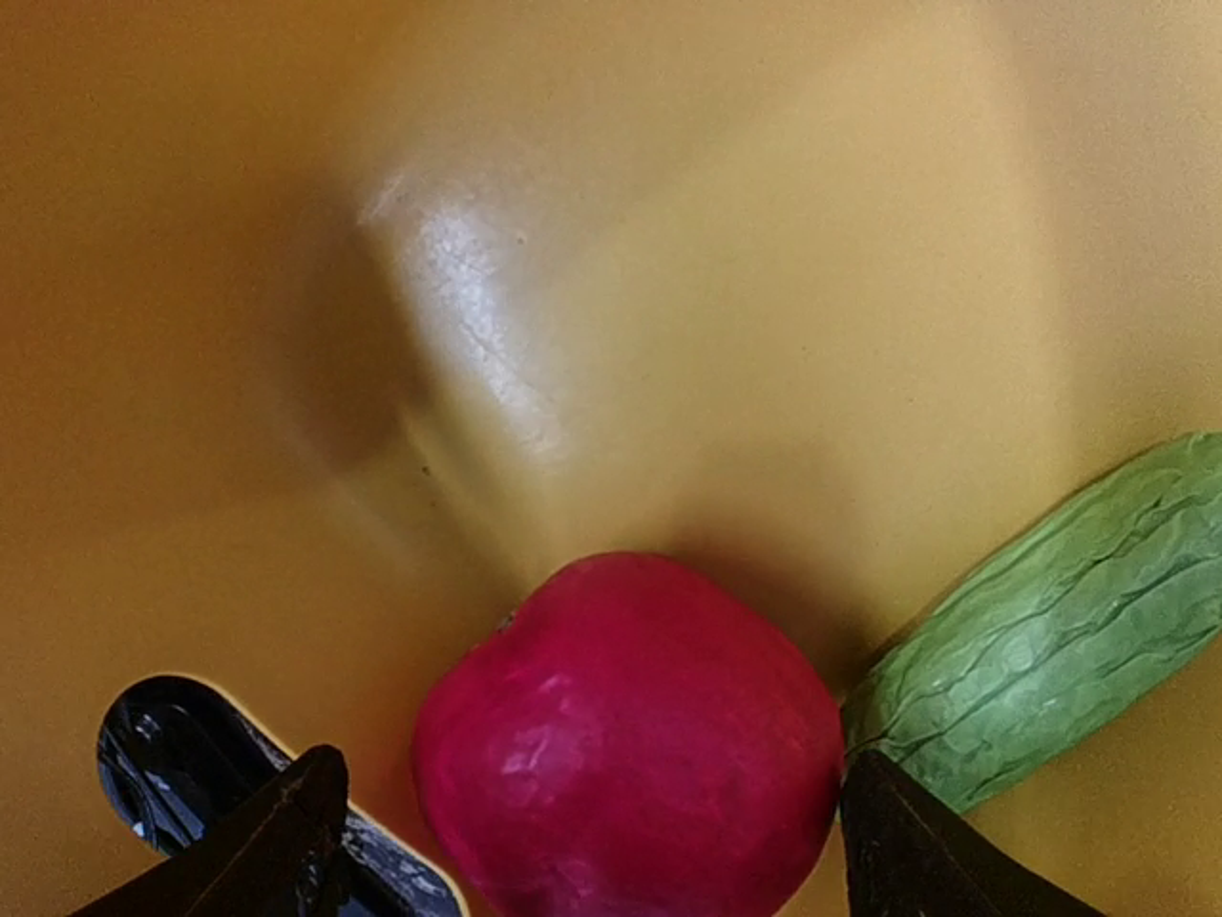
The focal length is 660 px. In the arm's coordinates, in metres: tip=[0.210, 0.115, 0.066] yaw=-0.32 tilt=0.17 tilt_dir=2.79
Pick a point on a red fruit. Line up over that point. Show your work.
Red fruit: pixel (631, 734)
Where the gripper would land: (595, 791)
Offset right in the image ≈ 0.005 m
Offset up in the image ≈ 0.013 m
Image right, in the arm's axes = (cos(yaw), sin(yaw)) = (cos(-0.32), sin(-0.32)) = (0.949, -0.315)
Image up, in the arm's axes = (-sin(yaw), cos(yaw)) = (0.315, 0.949)
Move = offset right * image right + offset up * image up = 0.005 * (0.949, -0.315) + 0.013 * (0.315, 0.949) = (0.009, 0.011) m
Goal = tip + move = (0.210, 0.115) + (0.009, 0.011) = (0.219, 0.126) m
Length of the move = sqrt(0.009^2 + 0.011^2) = 0.014 m
Lined up before moving (within 0.02 m)? 0.014 < 0.02, so yes
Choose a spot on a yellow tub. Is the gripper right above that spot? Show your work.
Yellow tub: pixel (575, 287)
Where the gripper would land: (595, 791)
Offset right in the image ≈ -0.012 m
Offset up in the image ≈ 0.065 m
Image right, in the arm's axes = (cos(yaw), sin(yaw)) = (cos(-0.32), sin(-0.32)) = (0.949, -0.315)
Image up, in the arm's axes = (-sin(yaw), cos(yaw)) = (0.315, 0.949)
Move = offset right * image right + offset up * image up = -0.012 * (0.949, -0.315) + 0.065 * (0.315, 0.949) = (0.009, 0.065) m
Goal = tip + move = (0.210, 0.115) + (0.009, 0.065) = (0.219, 0.180) m
Length of the move = sqrt(0.009^2 + 0.065^2) = 0.066 m
Lined up (within 0.02 m)? 0.066 >= 0.02, so no
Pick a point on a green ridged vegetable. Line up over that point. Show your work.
Green ridged vegetable: pixel (1051, 612)
Where the gripper would land: (595, 791)
Offset right in the image ≈ 0.076 m
Offset up in the image ≈ 0.022 m
Image right, in the arm's axes = (cos(yaw), sin(yaw)) = (cos(-0.32), sin(-0.32)) = (0.949, -0.315)
Image up, in the arm's axes = (-sin(yaw), cos(yaw)) = (0.315, 0.949)
Move = offset right * image right + offset up * image up = 0.076 * (0.949, -0.315) + 0.022 * (0.315, 0.949) = (0.079, -0.003) m
Goal = tip + move = (0.210, 0.115) + (0.079, -0.003) = (0.289, 0.112) m
Length of the move = sqrt(0.079^2 + (-0.003)^2) = 0.079 m
Lined up before moving (within 0.02 m)? 0.079 >= 0.02, so no
